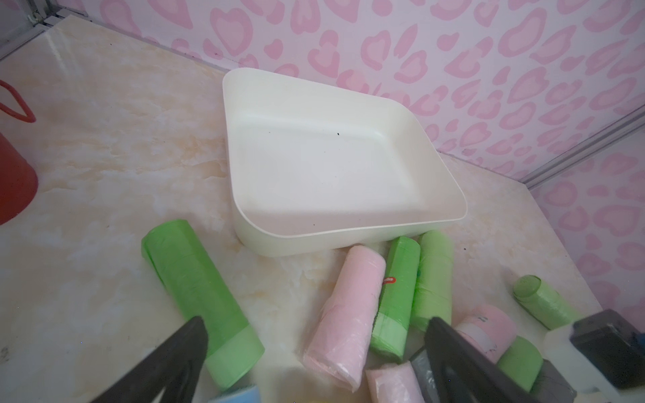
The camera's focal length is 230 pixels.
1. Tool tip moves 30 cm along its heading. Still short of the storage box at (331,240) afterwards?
No.
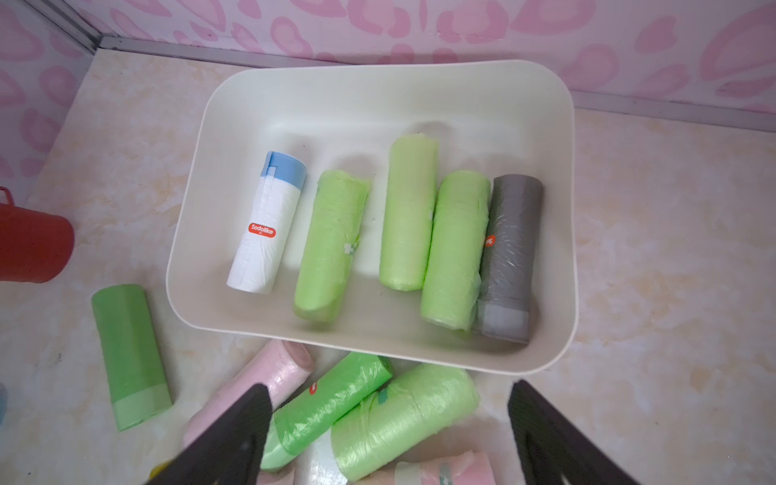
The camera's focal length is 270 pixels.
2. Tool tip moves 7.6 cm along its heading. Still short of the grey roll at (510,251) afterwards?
Yes.
